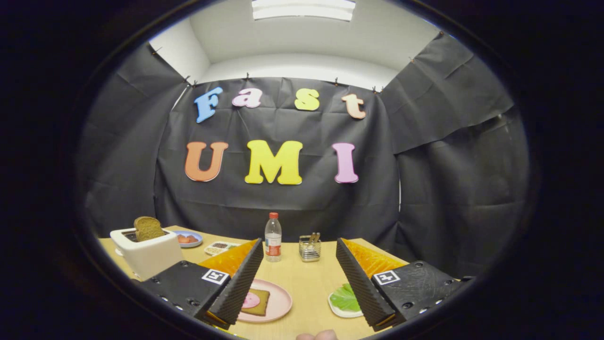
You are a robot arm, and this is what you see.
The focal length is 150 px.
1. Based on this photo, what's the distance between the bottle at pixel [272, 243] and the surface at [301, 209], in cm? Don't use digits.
forty-four centimetres
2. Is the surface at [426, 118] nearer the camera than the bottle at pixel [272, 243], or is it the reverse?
the bottle at pixel [272, 243]
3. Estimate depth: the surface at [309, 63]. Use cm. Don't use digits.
one hundred twenty-one centimetres
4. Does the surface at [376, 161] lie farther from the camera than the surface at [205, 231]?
yes
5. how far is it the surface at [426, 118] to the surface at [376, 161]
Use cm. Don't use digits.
fifty-three centimetres
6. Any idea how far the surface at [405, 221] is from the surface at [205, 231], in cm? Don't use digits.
one hundred thirty-eight centimetres
